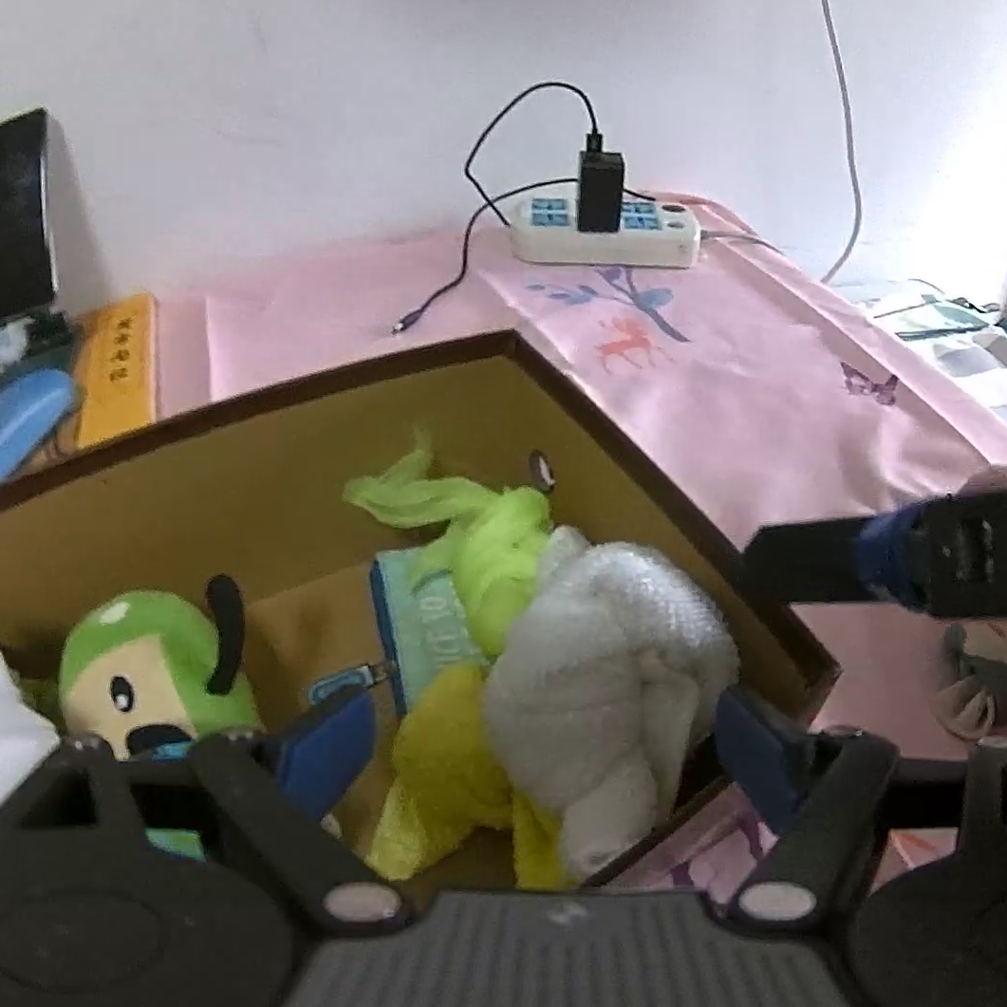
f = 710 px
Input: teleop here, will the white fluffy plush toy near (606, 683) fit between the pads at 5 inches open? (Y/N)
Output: Y
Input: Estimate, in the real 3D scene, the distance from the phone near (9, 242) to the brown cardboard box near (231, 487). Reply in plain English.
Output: Straight-line distance, the phone near (9, 242) to the brown cardboard box near (231, 487): 13.8 inches.
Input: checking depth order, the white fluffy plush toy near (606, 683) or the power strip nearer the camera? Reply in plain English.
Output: In the comparison between the white fluffy plush toy near (606, 683) and the power strip, the closer to the camera is the white fluffy plush toy.
